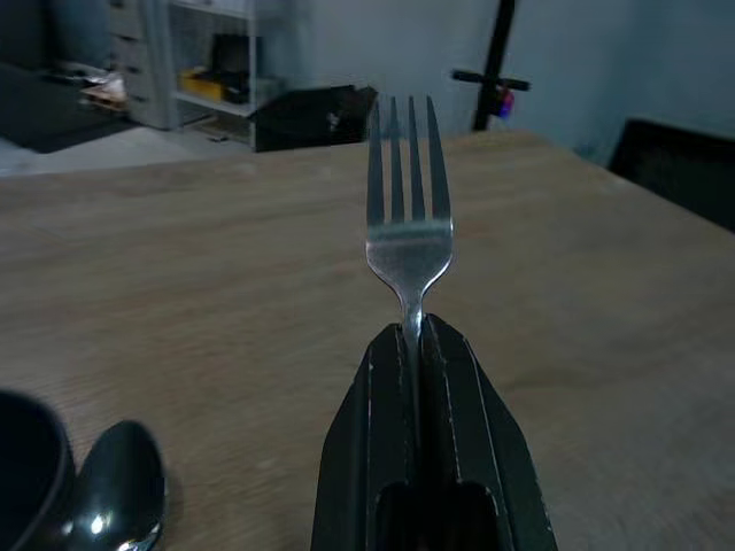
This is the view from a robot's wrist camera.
(1) Guess how far point <660, 476> is from the lens. Measure in cm.
Solution: ~24.8 cm.
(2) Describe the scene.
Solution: A dark gripper holds a metal fork with its tines pointing away, above a wooden table. A dark rounded container and a shiny spoon-like object sit at the lower left. Behind the table, the dim room has a white shelf, drawers and a pale blue wall.
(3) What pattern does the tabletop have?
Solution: It has a brown wood-grain pattern with faint streaks.
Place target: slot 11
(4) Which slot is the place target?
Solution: Slot 11
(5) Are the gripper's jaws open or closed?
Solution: They are closed around the fork's handle.
